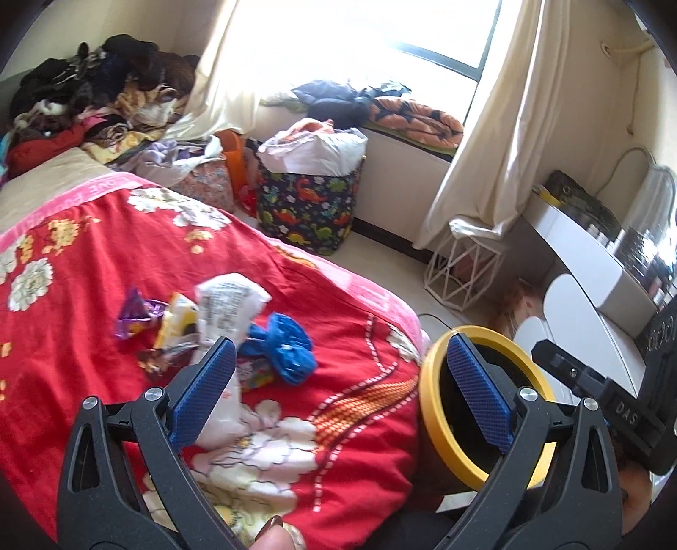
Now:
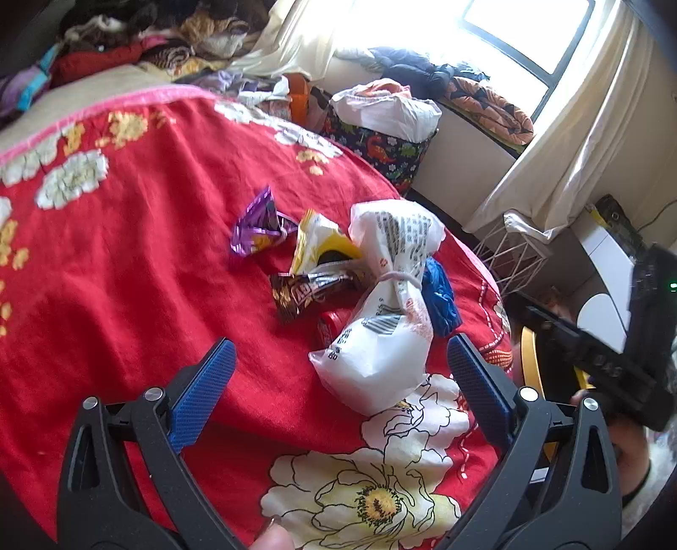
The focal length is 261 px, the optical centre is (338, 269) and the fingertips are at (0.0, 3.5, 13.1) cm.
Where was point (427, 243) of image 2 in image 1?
[241, 310]
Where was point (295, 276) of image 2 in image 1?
[157, 350]
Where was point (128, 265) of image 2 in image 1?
[64, 351]
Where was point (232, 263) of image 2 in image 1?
[121, 345]
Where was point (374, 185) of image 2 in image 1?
[249, 249]
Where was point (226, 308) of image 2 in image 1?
[116, 375]
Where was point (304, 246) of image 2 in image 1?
[168, 324]
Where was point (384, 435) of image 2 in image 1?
[209, 464]
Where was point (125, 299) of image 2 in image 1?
[65, 373]
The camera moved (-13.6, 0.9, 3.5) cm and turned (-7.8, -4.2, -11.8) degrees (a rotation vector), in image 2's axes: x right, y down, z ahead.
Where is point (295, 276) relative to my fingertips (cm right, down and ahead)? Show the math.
Match in image 1: (157, 350)
Lens distortion: too large to triangulate
Estimated depth ≈ 17.8 cm
Right of the camera = (x - centre x) × depth / focal length = (295 - 338) × 17.8 / 261 = -2.9 cm
Down from the camera = (y - centre y) × depth / focal length = (276 - 269) × 17.8 / 261 = 0.5 cm
From the fingertips = (right, down, depth) - fingertips = (-2.9, 0.5, 17.8) - (0.0, 3.5, 13.1) = (-2.9, -3.0, 4.7) cm
Would closing now pinch that exact spot? no
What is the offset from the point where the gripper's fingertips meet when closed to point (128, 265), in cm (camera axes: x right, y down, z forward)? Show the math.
Match in image 1: (64, 351)
Lens distortion: too large to triangulate
Estimated depth ≈ 13.3 cm
Right of the camera ≈ -14.0 cm
Down from the camera ≈ -0.3 cm
From the fingertips = (right, down, depth) - fingertips = (-14.0, -0.3, 13.3) - (0.0, 3.5, 13.1) = (-14.0, -3.8, 0.2) cm
Would closing now pinch that exact spot? no
